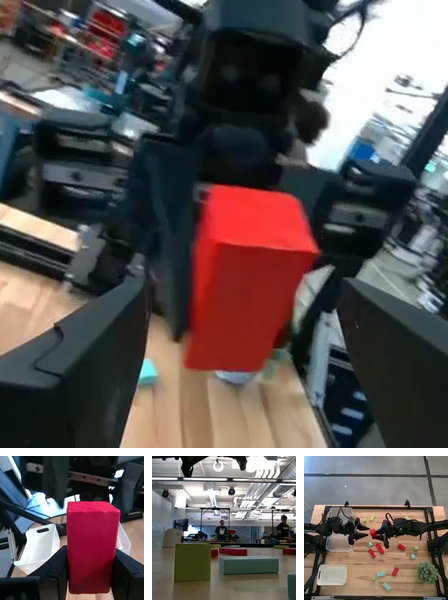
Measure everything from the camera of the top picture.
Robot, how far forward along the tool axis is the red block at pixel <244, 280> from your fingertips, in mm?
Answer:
around 7 millimetres
